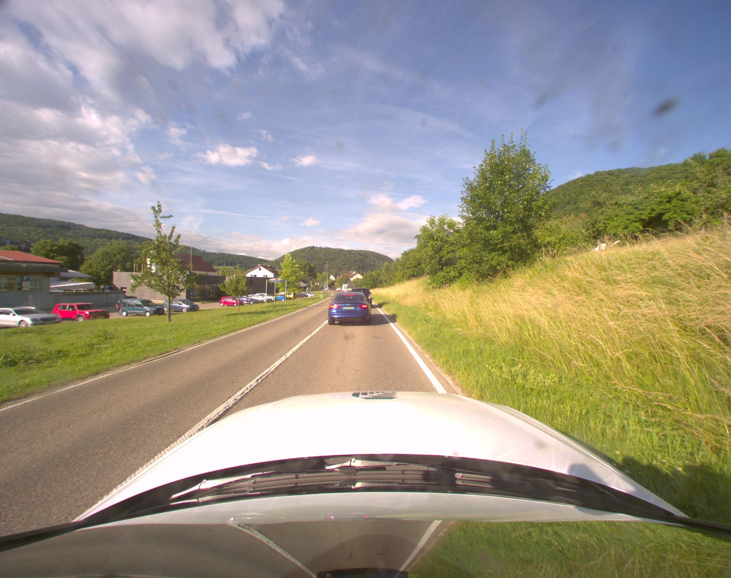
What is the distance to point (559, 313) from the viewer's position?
20.5ft

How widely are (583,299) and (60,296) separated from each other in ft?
166

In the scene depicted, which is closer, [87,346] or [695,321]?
[695,321]

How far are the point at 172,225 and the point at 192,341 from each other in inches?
489

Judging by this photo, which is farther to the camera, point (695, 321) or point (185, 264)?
point (185, 264)

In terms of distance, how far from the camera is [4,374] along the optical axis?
6091 mm

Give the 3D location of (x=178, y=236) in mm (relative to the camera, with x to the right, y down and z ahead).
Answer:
(-12286, -3185, 17461)

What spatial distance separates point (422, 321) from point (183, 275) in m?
16.1

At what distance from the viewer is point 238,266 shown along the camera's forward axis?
27338 millimetres

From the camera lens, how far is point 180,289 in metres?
17.8

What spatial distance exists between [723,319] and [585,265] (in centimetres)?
550

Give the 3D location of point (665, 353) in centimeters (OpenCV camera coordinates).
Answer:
(398, 88, 368)

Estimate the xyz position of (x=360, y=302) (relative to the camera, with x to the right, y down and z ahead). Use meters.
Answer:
(-0.40, 0.59, 10.83)

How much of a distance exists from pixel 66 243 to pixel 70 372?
98045mm

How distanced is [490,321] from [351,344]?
4323 millimetres

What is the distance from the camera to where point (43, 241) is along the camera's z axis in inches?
2675

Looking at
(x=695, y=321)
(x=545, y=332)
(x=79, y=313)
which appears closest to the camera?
(x=695, y=321)

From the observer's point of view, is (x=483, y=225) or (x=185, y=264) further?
(x=185, y=264)

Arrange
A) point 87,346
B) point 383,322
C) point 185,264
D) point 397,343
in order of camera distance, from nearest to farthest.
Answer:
point 397,343 < point 87,346 < point 383,322 < point 185,264

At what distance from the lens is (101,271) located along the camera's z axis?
6057 centimetres

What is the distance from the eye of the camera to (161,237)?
16.6m

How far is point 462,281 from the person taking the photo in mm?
20423

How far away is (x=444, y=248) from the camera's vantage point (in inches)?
819
